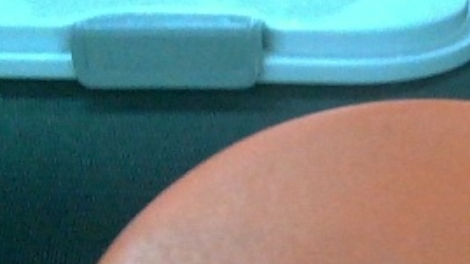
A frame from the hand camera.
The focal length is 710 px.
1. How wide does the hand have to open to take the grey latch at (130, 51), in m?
0.026 m.
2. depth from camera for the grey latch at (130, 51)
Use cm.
24.7 cm.
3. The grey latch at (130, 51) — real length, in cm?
6.7 cm.
